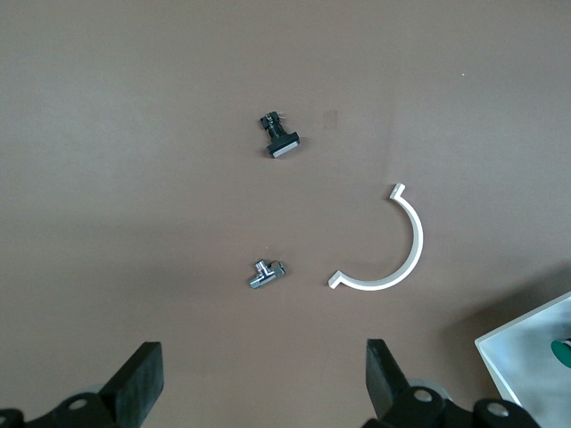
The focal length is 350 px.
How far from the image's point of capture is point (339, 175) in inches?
21.23

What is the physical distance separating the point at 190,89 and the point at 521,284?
0.612m

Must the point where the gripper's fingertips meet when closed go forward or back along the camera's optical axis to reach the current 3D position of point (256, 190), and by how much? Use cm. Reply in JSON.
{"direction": "forward", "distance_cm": 37.8}

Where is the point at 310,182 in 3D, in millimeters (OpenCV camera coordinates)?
(35, -55, 541)

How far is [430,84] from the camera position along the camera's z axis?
0.525 meters

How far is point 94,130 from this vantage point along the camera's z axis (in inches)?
21.01

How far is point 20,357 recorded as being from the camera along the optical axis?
0.571m

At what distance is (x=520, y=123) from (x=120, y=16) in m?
0.632

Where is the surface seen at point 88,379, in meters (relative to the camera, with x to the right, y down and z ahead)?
(-0.335, 0.272, 0.575)

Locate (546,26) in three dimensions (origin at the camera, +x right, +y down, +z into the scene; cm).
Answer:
(38.7, -28.7, 51.6)

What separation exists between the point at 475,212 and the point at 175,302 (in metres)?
0.503

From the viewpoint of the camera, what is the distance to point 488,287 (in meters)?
0.558

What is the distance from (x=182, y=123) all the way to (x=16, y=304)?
405 mm

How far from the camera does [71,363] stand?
1.879 ft

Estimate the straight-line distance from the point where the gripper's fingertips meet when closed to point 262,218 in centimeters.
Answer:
38.9

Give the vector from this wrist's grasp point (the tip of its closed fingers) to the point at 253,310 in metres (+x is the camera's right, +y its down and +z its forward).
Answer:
(-0.046, 0.089, 0.399)

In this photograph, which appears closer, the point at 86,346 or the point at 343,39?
the point at 343,39

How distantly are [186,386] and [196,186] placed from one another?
335 mm

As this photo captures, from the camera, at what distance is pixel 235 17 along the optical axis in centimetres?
51.5

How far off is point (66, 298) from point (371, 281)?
19.63 inches

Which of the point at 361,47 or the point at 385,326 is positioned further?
the point at 385,326

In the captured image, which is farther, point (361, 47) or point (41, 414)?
point (41, 414)

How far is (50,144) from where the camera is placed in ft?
1.758

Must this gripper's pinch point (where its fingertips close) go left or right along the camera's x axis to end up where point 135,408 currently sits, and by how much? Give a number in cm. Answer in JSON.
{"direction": "left", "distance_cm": 4.5}

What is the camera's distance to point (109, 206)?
1.791ft
